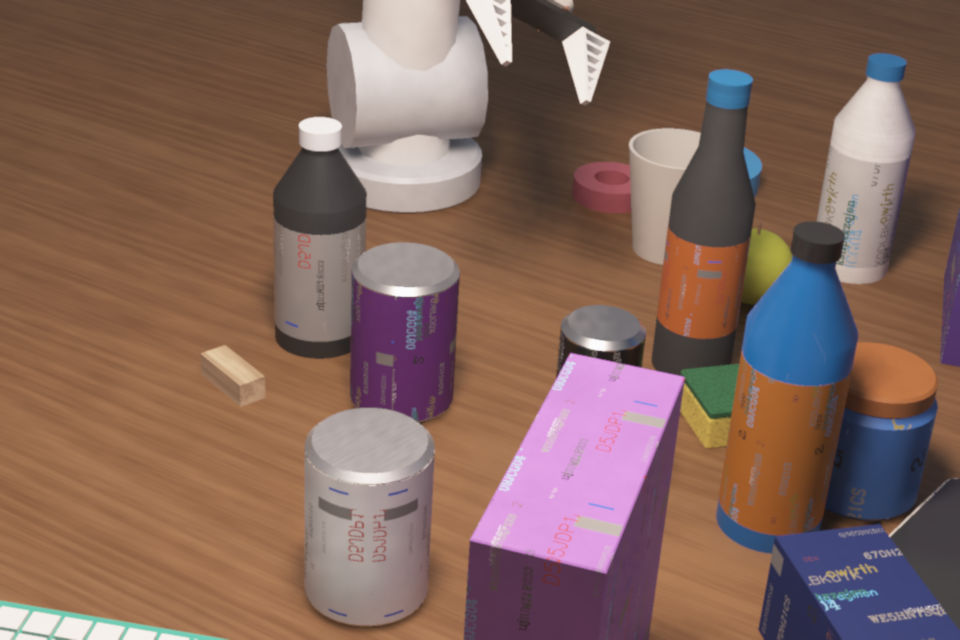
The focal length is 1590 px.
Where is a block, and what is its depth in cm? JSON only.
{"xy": [233, 375], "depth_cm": 112.7}
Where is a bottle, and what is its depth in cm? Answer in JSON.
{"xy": [789, 397], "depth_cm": 95.4}
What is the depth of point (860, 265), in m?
1.327
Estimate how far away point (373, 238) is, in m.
1.361
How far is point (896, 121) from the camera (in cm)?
127.3
